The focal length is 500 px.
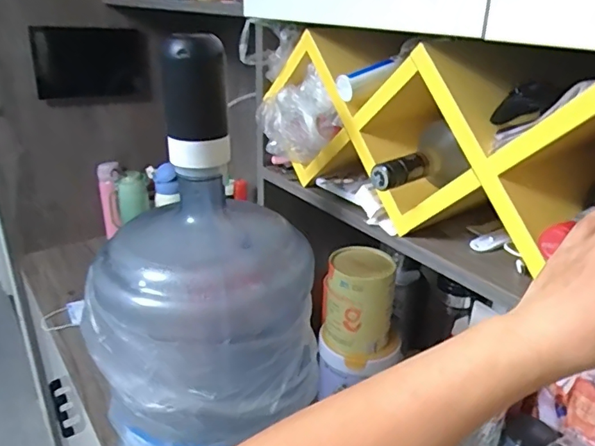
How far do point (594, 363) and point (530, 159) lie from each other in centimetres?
18.9

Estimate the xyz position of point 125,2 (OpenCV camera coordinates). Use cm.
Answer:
(-40.9, -52.3, 119.8)

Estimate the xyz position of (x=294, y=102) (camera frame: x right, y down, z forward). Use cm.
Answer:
(-0.4, -15.9, 66.9)

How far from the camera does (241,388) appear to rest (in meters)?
0.543

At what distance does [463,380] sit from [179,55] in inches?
14.82

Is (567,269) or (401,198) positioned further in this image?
(401,198)

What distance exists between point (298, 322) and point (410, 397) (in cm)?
29.1

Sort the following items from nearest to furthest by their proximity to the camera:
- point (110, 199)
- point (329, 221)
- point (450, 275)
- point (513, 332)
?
point (513, 332) → point (450, 275) → point (329, 221) → point (110, 199)

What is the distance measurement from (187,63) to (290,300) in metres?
0.269

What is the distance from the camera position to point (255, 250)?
55.1cm

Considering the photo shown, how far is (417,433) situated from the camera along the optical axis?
0.289m

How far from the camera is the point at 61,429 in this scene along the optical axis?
1137 millimetres

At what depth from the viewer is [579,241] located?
0.349 m

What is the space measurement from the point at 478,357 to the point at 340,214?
0.360 m

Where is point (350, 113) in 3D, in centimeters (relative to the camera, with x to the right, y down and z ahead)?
(6.2, -12.8, 58.8)

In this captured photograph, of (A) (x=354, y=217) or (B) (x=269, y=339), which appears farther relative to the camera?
(A) (x=354, y=217)

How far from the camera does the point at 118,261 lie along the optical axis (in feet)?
1.765

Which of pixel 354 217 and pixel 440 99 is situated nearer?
pixel 440 99

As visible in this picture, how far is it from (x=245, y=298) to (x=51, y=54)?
124.0cm

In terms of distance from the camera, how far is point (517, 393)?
29.8 cm

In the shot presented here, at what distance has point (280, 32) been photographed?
66.8 centimetres

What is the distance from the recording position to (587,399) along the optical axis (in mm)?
724

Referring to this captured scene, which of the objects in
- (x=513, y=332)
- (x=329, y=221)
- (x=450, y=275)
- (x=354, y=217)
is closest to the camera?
(x=513, y=332)
